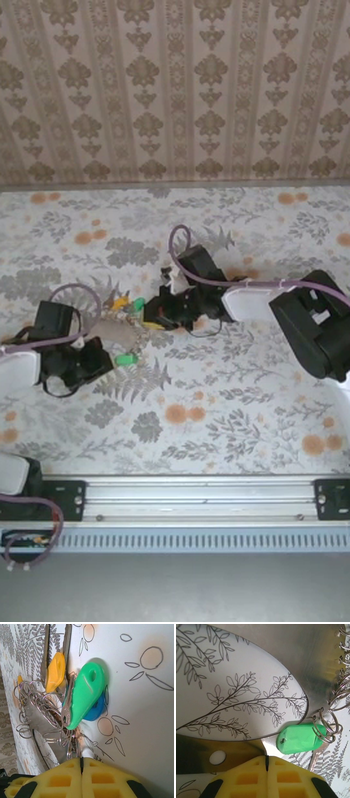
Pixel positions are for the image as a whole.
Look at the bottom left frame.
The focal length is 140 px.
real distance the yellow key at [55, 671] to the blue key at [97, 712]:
49 millimetres
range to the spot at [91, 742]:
95 millimetres
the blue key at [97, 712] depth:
80 millimetres
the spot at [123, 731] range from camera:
70 millimetres
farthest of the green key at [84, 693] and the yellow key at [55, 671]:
the yellow key
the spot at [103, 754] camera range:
88 millimetres
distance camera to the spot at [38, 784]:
59 millimetres
